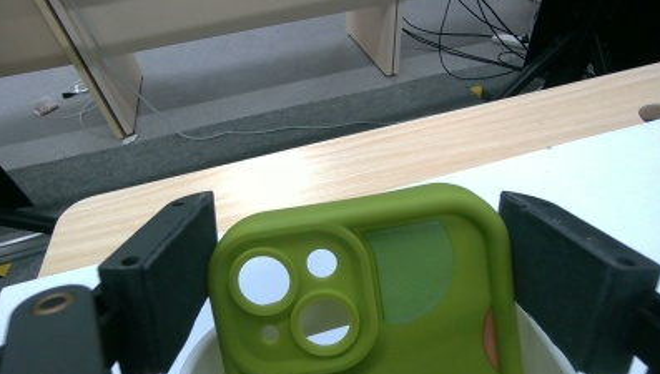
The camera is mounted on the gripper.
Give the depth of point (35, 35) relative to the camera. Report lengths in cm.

The range from the camera to point (35, 35) is 112.5 cm.

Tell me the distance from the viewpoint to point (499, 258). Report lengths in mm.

The camera sees point (499, 258) at a depth of 84 mm.

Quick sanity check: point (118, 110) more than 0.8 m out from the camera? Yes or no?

Yes

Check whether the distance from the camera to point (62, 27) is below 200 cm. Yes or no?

Yes

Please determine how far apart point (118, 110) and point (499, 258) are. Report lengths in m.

The distance separating point (118, 110) and point (499, 258) is roughly 1.622 m.

